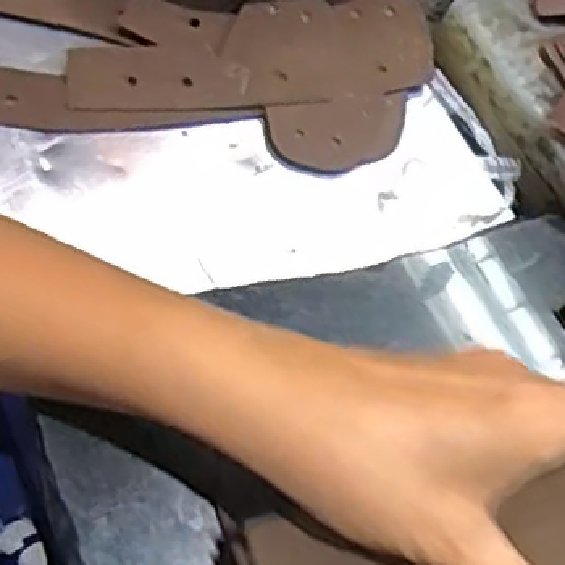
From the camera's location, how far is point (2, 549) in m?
0.434

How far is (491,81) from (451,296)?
0.430 feet

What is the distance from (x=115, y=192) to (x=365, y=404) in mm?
204

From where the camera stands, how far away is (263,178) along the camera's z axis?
0.452 metres

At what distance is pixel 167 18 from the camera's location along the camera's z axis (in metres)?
0.460

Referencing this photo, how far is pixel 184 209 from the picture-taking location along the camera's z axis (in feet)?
1.433

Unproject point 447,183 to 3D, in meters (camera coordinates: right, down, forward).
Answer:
(0.080, -0.049, 0.460)

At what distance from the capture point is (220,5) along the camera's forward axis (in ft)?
1.515

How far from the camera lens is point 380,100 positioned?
1.543 ft

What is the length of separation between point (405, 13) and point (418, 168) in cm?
9.1

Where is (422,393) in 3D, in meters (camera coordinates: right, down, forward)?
(0.040, 0.031, 0.279)

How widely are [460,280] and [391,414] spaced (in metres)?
0.143

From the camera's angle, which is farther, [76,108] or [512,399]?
[76,108]

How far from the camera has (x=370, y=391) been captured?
0.912ft

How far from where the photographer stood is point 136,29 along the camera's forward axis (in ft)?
1.506

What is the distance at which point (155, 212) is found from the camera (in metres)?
0.433

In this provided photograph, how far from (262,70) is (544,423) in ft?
0.808

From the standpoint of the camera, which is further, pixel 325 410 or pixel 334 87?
pixel 334 87

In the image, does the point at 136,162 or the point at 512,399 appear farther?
the point at 136,162

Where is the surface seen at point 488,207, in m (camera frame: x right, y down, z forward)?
(0.099, -0.038, 0.461)

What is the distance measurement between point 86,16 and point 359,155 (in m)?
0.157
